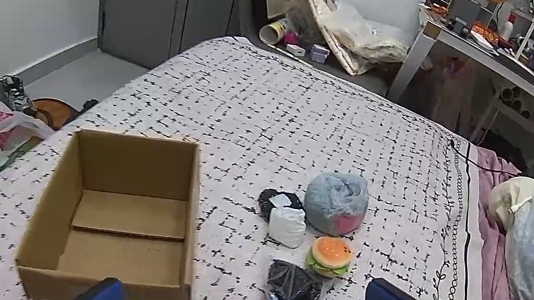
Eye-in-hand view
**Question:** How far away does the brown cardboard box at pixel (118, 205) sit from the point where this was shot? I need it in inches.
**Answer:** It's 17.8 inches away.

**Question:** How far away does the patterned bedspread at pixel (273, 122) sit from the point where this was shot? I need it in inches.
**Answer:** It's 26.3 inches away.

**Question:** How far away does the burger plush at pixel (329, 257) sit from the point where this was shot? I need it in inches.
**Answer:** It's 16.0 inches away.

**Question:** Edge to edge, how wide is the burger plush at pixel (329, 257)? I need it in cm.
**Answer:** The burger plush at pixel (329, 257): about 4.8 centimeters.

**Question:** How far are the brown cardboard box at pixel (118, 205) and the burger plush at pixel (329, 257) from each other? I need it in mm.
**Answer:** ~265 millimeters

